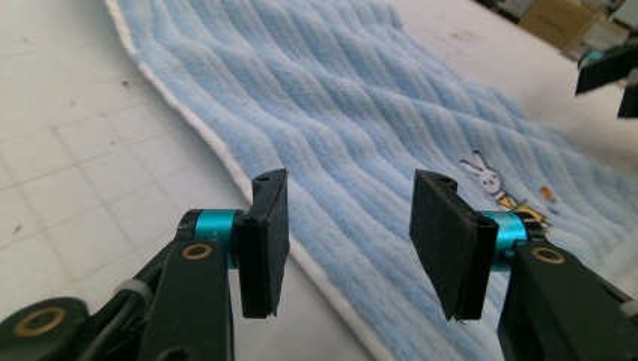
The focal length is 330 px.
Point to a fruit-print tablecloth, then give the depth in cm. There isn't a fruit-print tablecloth in this view.
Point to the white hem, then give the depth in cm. (x=301, y=254), 13.4 cm
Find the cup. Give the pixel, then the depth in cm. I'd need a view that shows the cup, and this one doesn't.
